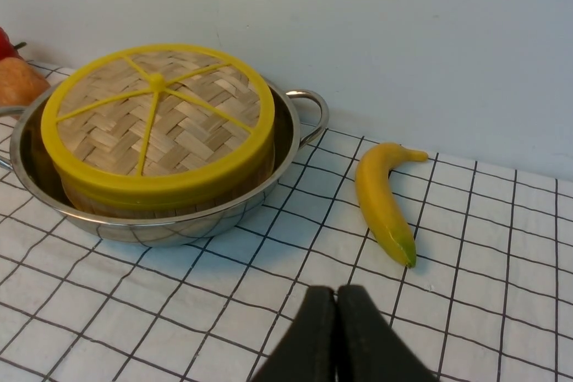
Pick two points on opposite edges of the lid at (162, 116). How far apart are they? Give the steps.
Actual size ≈ 21.9 cm
Edges: (42, 135), (272, 100)
Apparent size = √((272 - 42)² + (135 - 100)²) = 233 px
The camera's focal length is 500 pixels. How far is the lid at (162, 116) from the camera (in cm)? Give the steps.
Depth = focal length · actual size / apparent size = 500 · 21.9 / 233 = 47.0 cm
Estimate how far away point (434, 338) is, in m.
0.44
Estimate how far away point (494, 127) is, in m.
0.59
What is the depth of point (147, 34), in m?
0.64
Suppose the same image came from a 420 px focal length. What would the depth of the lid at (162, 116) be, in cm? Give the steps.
Depth = focal length · actual size / apparent size = 420 · 21.9 / 233 = 39.5 cm
